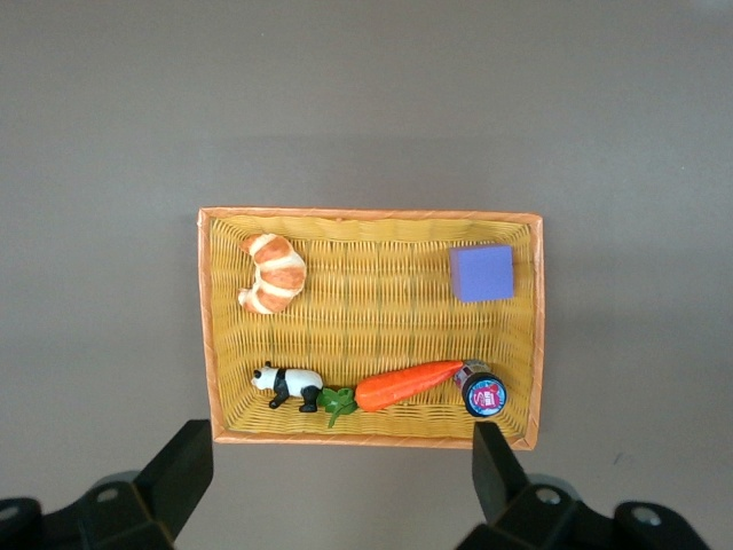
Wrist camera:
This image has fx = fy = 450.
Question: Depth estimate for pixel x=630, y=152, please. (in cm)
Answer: ~55.5 centimeters

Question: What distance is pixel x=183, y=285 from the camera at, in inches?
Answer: ~22.9 inches

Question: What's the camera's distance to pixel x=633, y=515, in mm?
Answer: ~96 millimeters

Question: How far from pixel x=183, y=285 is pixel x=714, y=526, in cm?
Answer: ~79.5 centimeters

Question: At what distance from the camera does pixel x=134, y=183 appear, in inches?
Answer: ~22.3 inches

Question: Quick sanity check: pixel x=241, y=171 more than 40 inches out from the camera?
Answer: no

